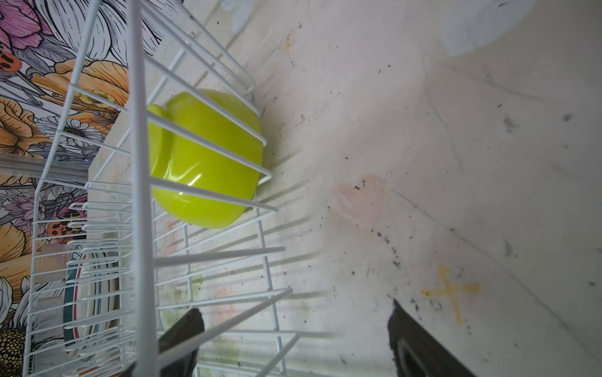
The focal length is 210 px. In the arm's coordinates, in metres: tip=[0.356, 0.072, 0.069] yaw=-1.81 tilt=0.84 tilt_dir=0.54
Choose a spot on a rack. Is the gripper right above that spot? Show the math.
Rack: at (136, 253)
Going straight down, the gripper lands at: (348, 287)
Offset right in the picture: about -0.011 m
Offset up in the picture: about 0.033 m
Picture right, in the arm's axes = (cos(yaw), sin(yaw)) = (cos(-1.81), sin(-1.81)) = (-0.237, -0.972)
Picture up, in the arm's axes = (-sin(yaw), cos(yaw)) = (0.972, -0.237)
Move = offset right * picture right + offset up * picture up = -0.011 * (-0.237, -0.972) + 0.033 * (0.972, -0.237) = (0.035, 0.003) m
Target = tip + move = (0.356, 0.072) + (0.035, 0.003) = (0.391, 0.075) m
Length of the move = sqrt(0.035^2 + 0.003^2) = 0.035 m
Lined up (within 0.02 m)? 0.035 >= 0.02, so no
